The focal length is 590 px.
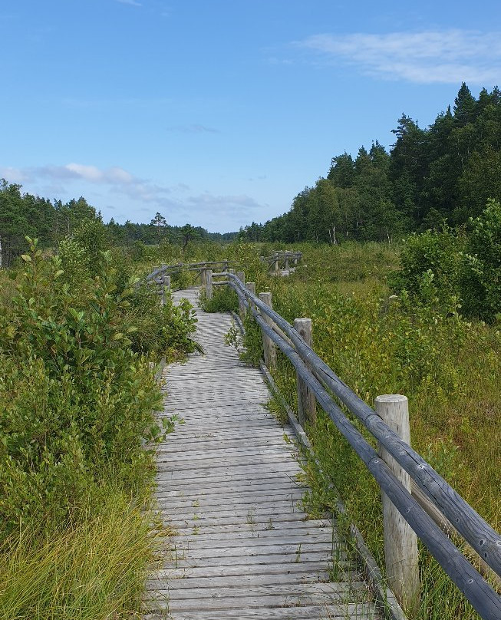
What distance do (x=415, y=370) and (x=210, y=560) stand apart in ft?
14.9

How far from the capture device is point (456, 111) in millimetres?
75125

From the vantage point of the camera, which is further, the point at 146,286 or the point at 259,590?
the point at 146,286

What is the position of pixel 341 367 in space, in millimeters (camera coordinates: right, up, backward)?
(1006, -635, -6559)

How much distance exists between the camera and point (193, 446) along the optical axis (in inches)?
238

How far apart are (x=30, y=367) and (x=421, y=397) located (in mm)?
4578

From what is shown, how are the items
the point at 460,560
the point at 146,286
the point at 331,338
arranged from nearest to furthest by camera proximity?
the point at 460,560 < the point at 331,338 < the point at 146,286

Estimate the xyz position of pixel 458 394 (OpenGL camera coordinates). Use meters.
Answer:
(2.46, -1.00, -6.99)

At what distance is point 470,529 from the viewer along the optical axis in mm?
2248

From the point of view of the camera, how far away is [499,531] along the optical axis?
396 centimetres

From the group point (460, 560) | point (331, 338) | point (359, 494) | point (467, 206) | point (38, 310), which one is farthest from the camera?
point (467, 206)

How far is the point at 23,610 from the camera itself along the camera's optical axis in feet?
10.00

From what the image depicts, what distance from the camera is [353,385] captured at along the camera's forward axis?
5.72 m

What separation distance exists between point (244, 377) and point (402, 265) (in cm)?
586

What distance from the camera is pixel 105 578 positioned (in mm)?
3156

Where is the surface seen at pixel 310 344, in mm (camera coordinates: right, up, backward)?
(670, -391, -6605)

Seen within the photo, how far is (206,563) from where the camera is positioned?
12.4 feet

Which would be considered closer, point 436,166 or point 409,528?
point 409,528

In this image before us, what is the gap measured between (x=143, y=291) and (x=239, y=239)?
1440 centimetres

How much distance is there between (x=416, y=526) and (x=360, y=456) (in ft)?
2.94

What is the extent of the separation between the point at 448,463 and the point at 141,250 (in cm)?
3145

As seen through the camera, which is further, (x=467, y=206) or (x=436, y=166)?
(x=436, y=166)

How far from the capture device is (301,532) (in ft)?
13.5
